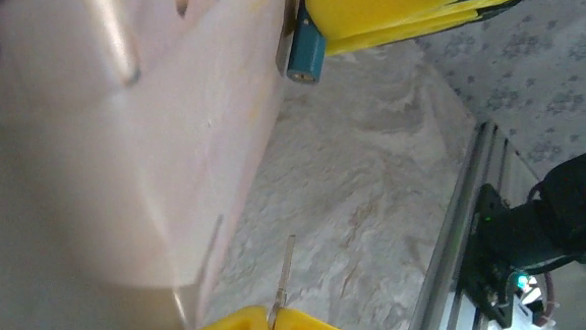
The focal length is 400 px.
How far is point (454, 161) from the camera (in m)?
0.51
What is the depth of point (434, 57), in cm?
68.5
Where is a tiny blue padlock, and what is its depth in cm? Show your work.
Location: (308, 44)
Edges: (293, 36), (325, 42)
Size in the image = √((325 − 293)² + (42 − 36)²) = 33 px
Real size ≈ 1.0 cm
Depth = focal length × real size ÷ size in the image = 400 × 1.0 ÷ 33 = 12.1 cm
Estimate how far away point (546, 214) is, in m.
0.39
